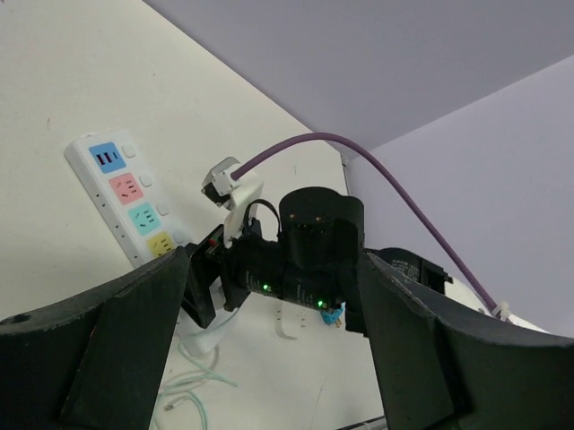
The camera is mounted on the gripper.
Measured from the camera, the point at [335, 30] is 67 cm away.
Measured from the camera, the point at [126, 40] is 53 cm away.
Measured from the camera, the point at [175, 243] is 45 cm away.
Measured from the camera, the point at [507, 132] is 83 cm away.
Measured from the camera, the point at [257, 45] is 69 cm away.
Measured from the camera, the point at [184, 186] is 53 cm away.
